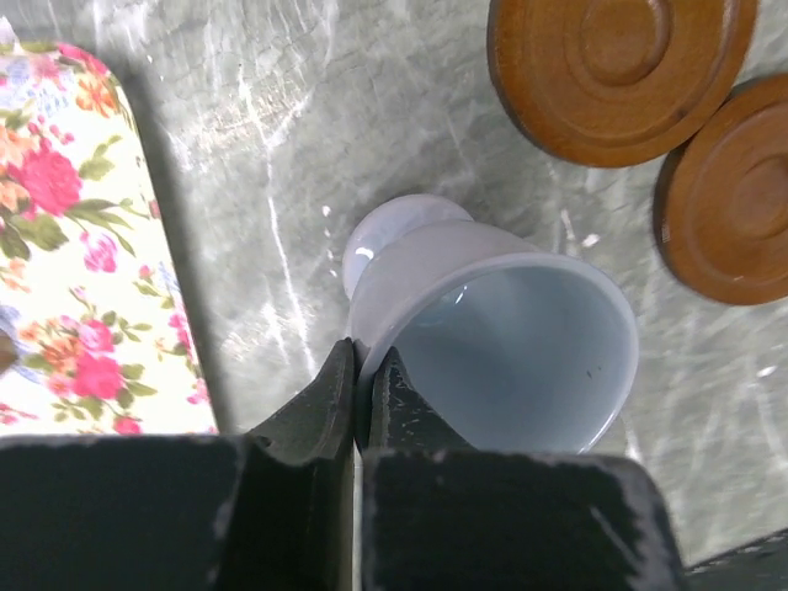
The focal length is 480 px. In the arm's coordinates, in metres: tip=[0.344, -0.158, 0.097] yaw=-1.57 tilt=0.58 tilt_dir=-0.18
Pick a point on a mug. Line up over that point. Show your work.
Mug: at (493, 333)
Where the gripper would land: (361, 290)
Offset right in the picture ≈ 0.050 m
Offset up in the picture ≈ -0.007 m
Picture right, in the arm's axes = (cos(yaw), sin(yaw)) = (cos(-1.57), sin(-1.57)) = (0.001, -1.000)
Picture up, in the arm's axes = (-sin(yaw), cos(yaw)) = (1.000, 0.001)
Move = offset right · picture right + offset up · picture up = 0.050 · (0.001, -1.000) + (-0.007) · (1.000, 0.001) = (-0.007, -0.050) m
Goal = tip + move = (0.344, -0.158) + (-0.007, -0.050) = (0.337, -0.208) m
Length of the move = √((-0.007)² + (-0.050)²) = 0.050 m
Lined up already (within 0.02 m)? 0.050 ≥ 0.02, so no
